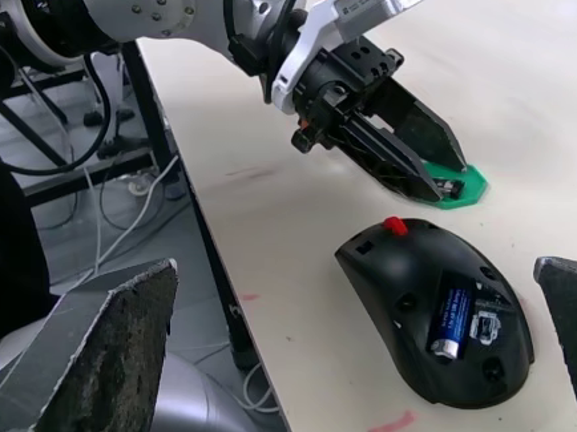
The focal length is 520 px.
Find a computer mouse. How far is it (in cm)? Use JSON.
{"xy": [444, 311], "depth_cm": 21.4}
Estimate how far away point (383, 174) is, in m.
0.30
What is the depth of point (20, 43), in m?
0.31
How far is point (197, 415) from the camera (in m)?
0.44
